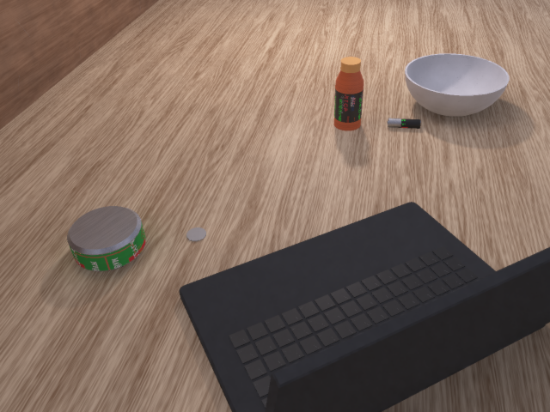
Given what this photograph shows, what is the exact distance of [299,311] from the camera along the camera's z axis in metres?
0.51

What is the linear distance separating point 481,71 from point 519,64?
0.17 meters

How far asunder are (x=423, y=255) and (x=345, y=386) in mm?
293

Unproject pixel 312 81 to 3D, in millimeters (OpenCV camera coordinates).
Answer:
(70, -236, 951)

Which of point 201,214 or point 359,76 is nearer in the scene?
point 201,214

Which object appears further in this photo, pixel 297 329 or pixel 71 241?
pixel 71 241

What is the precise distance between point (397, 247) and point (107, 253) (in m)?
0.33

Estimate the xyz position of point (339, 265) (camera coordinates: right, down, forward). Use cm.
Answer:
(7.1, 6.6, 55.7)

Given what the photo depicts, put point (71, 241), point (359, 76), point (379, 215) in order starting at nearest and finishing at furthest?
point (71, 241) < point (379, 215) < point (359, 76)

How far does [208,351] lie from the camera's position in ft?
1.56

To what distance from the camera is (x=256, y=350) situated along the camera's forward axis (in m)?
0.47

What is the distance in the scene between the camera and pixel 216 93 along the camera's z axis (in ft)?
3.04

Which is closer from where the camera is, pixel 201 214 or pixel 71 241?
pixel 71 241

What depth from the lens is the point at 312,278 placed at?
1.782ft

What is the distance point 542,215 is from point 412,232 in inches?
6.83

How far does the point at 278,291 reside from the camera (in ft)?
1.74

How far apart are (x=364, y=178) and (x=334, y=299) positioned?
0.24 m

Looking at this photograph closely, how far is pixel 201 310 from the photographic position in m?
0.52

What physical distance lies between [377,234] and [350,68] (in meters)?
0.28

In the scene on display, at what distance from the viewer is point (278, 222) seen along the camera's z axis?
0.64 meters

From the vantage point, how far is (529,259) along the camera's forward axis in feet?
0.98

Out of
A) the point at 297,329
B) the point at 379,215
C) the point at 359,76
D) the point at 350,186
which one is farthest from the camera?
the point at 359,76

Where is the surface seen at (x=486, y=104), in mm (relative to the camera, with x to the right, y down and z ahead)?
(326, -157, 777)
